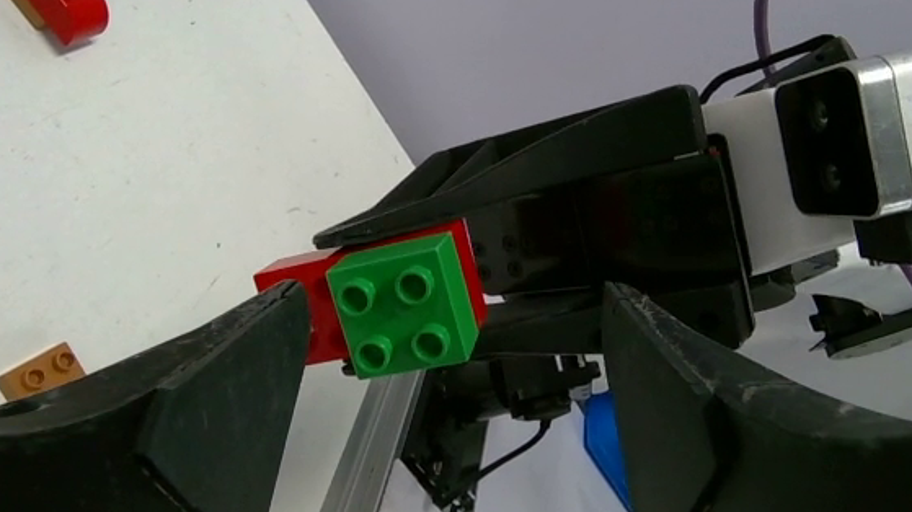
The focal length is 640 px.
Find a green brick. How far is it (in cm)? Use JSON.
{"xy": [398, 294], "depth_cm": 16.1}
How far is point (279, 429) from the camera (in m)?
0.128
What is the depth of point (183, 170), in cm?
42.9
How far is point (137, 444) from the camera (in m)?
0.076
